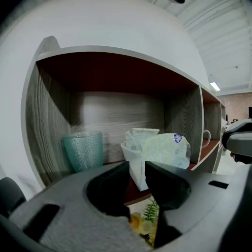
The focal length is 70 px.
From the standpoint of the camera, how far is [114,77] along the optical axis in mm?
125

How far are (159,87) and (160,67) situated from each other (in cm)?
8.1

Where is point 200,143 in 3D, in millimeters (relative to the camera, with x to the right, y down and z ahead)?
(179, 43, 126)

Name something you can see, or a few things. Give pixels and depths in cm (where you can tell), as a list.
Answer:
- grey divider (180,123): 18.3 cm
- teal textured glass (83,150)

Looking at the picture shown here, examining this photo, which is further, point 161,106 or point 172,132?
point 161,106

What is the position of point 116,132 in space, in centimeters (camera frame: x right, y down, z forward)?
(-2.6, 1.7, 21.0)

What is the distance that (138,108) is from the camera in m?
0.222

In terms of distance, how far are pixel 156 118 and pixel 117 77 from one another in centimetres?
18.1

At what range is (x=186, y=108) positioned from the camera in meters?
0.161

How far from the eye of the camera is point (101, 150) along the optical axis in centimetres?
15.1

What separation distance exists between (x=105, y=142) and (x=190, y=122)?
23.8cm

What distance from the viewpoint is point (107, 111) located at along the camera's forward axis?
0.200 m

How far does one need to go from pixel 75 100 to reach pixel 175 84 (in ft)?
0.820

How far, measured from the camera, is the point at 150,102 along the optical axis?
0.230 meters

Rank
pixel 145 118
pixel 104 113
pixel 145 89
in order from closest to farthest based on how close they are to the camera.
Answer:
pixel 145 89, pixel 104 113, pixel 145 118

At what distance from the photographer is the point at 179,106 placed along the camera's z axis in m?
0.182

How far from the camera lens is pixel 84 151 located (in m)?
0.121

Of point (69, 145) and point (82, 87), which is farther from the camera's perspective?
point (82, 87)
